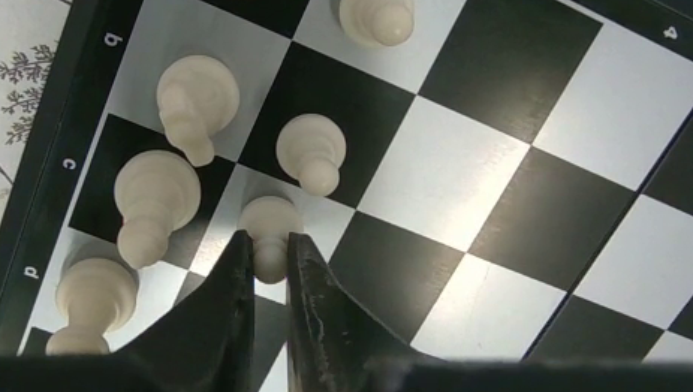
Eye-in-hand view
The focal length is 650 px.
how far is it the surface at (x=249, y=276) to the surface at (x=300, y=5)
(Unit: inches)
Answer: ~2.4 in
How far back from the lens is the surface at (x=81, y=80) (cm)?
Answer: ~13.8 cm
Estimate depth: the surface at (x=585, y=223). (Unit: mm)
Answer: ~172 mm
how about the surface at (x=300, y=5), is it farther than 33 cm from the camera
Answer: no
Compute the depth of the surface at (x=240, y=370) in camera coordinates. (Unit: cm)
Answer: ~7.2 cm
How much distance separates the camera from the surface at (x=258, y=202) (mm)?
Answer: ~154 mm
